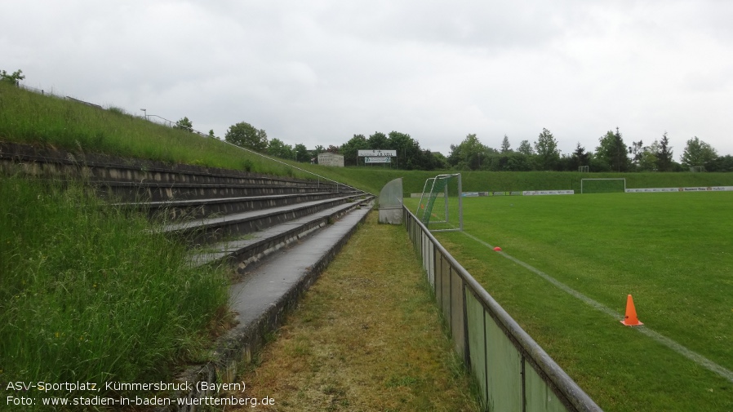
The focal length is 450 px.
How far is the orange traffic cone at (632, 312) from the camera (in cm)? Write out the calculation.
Endpoints: (628, 294), (640, 325)
True size ≈ 37.0 cm
Size in pixels = sqrt((640 - 628)^2 + (325 - 294)^2) = 33 px
Depth = focal length * true size / size in pixels = 450 * 37.0 / 33 = 504.5 cm
